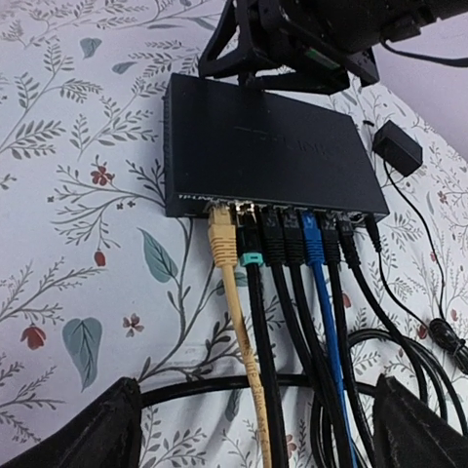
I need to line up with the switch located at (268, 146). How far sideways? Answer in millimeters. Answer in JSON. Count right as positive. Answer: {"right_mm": 7}
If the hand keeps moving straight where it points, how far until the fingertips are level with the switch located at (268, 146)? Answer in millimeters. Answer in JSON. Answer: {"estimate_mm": 148}
